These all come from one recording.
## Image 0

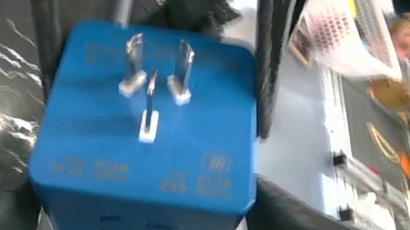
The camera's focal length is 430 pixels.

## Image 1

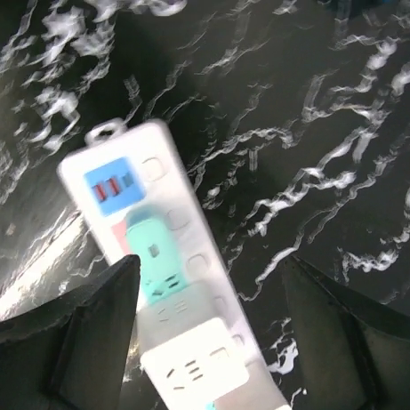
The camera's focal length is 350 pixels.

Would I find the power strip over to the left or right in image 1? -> left
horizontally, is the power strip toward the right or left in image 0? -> left
